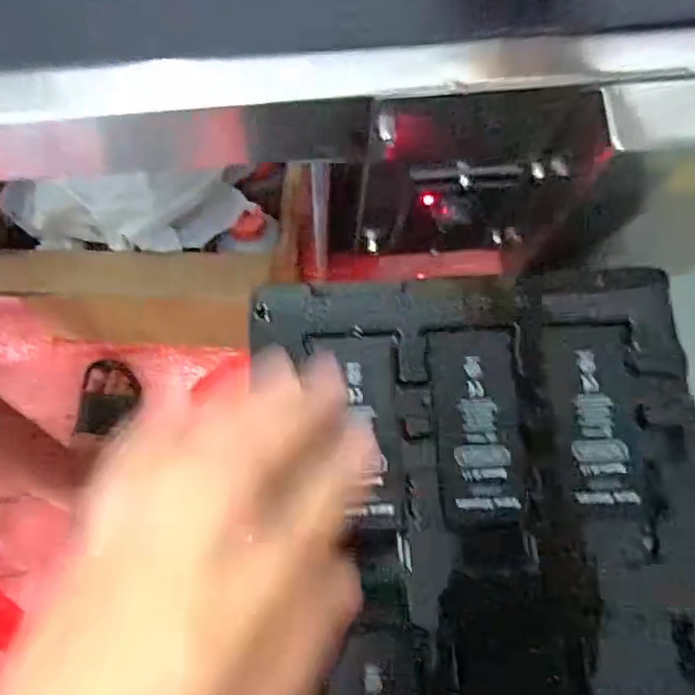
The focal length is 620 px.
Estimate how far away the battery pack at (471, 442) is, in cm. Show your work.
Opposite edges: (468, 328), (486, 529)
True size ≈ 10.4 cm
Size in the image = √((486 - 468)² + (529 - 328)²) = 202 px
Depth = focal length · true size / size in the image = 620 · 10.4 / 202 = 31.9 cm
